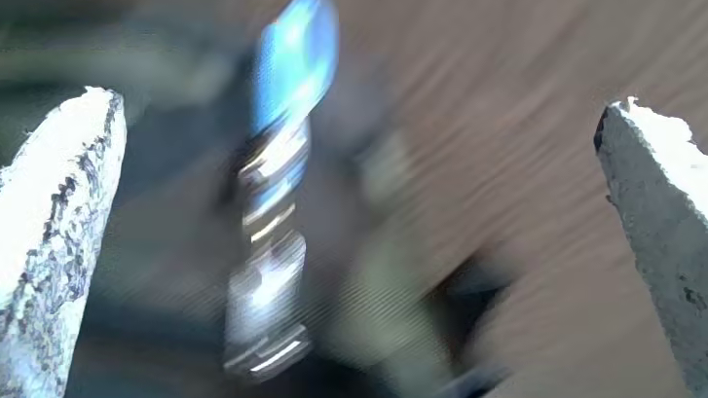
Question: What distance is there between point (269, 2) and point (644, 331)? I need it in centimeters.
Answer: around 35.1 cm

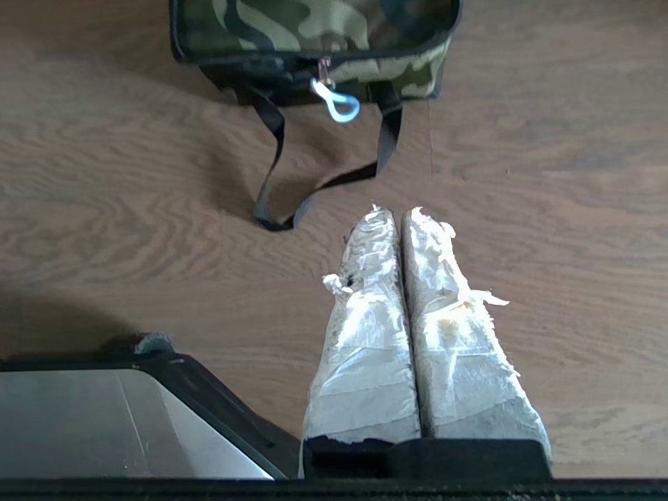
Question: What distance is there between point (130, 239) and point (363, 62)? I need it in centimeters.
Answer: around 42.2 cm

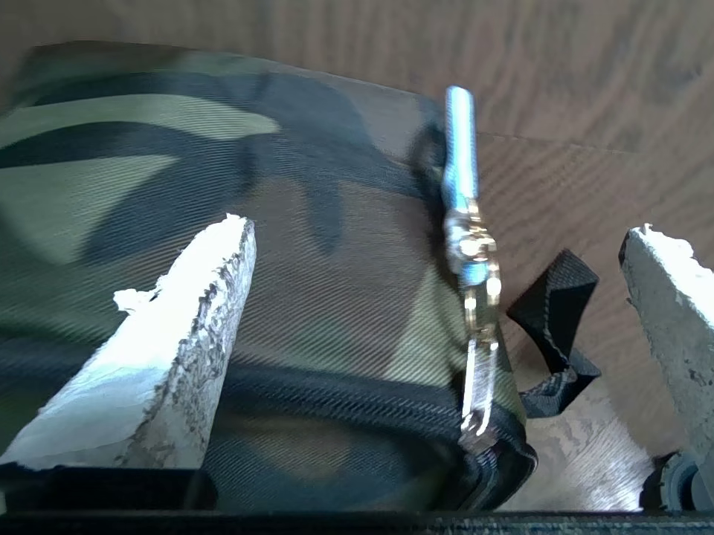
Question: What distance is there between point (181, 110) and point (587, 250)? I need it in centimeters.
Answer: around 25.0 cm

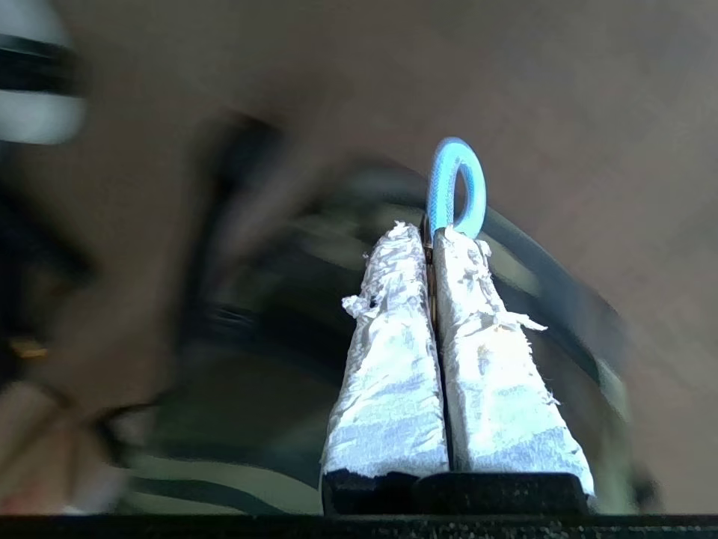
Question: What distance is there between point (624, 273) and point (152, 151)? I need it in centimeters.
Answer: around 31.7 cm

